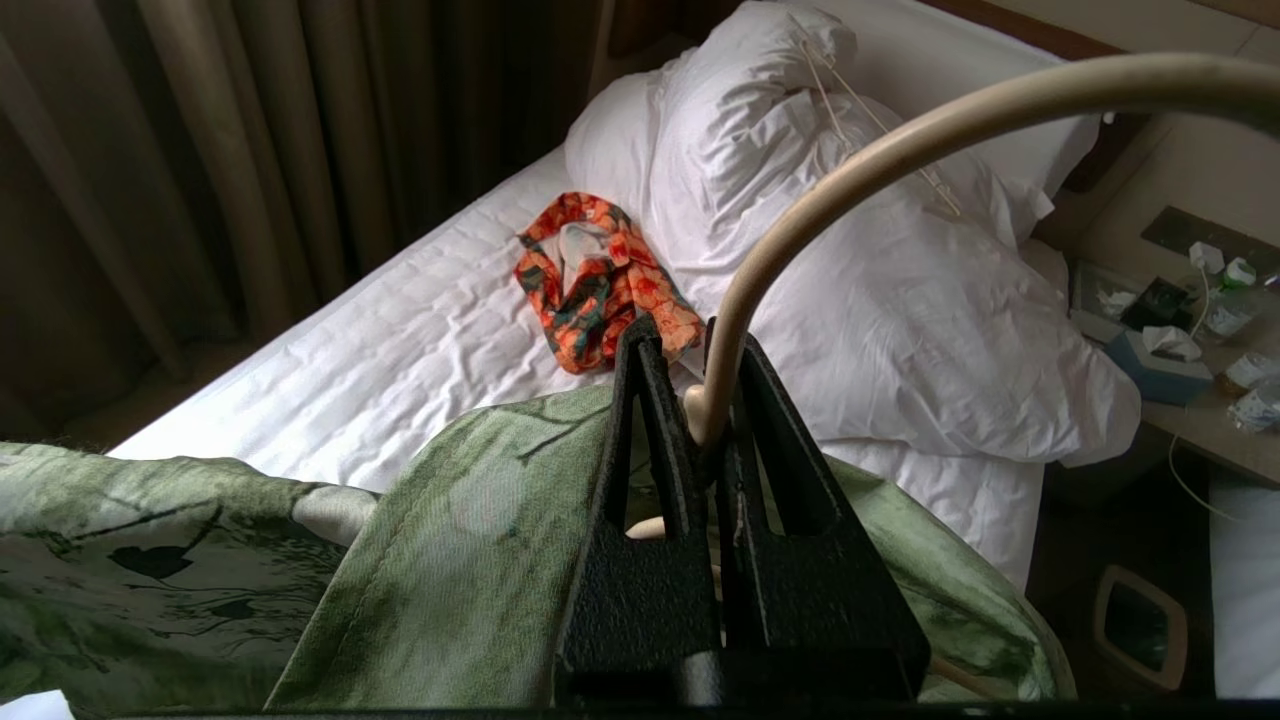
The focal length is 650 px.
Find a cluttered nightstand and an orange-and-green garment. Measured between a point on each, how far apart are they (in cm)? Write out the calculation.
Cluttered nightstand: at (1200, 400), depth ≈ 141.1 cm
Orange-and-green garment: at (600, 291), depth ≈ 106.0 cm
Gap across the image ≈ 132.5 cm
Depth gap = 141.1 - 106.0 = 35.1 cm
Total distance = sqrt(gap across the image^2 + depth gap^2) = sqrt(132.5^2 + 35.1^2) = 137.1 cm
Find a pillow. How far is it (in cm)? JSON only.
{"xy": [850, 280], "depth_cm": 97.4}
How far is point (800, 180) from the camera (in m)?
1.009
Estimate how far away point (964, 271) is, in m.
1.002
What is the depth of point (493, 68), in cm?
197.6
